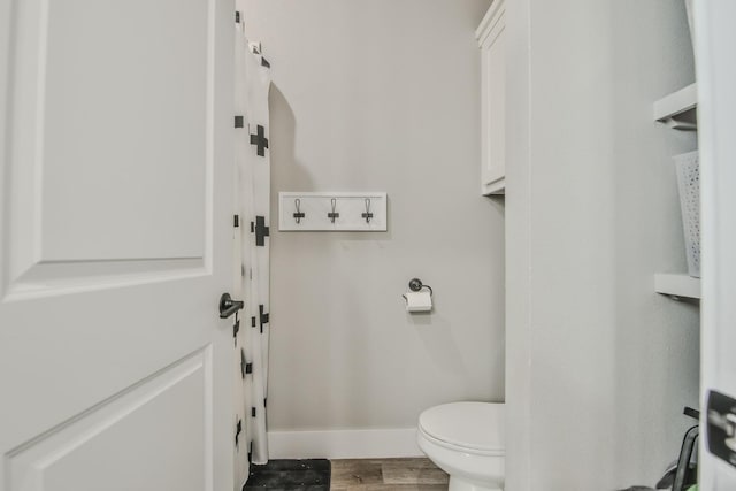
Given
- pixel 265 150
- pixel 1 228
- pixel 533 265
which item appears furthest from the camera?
pixel 265 150

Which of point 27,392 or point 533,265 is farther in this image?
point 533,265

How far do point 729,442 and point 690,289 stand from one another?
1.43ft

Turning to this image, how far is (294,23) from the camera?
170cm

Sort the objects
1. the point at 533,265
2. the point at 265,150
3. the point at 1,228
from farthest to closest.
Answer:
the point at 265,150 > the point at 533,265 > the point at 1,228

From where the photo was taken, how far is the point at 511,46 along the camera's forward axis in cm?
82

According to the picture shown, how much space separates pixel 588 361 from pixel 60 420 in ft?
3.30

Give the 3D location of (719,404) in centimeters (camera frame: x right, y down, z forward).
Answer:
(40, 18, 37)

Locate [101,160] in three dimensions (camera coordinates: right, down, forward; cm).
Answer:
(-45, -14, 54)

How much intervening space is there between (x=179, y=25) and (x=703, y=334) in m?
1.08

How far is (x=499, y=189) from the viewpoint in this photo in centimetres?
156

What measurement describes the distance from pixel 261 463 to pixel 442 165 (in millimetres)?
1794

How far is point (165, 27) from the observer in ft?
2.22

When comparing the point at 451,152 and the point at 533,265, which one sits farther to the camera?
the point at 451,152

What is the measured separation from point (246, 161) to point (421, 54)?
1.10 metres

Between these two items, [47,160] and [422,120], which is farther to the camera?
[422,120]

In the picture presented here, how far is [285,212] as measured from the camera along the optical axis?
1.69 meters

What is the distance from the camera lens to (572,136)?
75cm

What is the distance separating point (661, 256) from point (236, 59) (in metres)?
1.60

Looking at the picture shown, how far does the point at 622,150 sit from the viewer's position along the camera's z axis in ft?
2.48

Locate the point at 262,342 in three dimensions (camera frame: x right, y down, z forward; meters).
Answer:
(-0.53, 0.49, 1.61)

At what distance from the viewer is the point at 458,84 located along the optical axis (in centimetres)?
173

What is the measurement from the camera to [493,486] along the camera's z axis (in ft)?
3.62
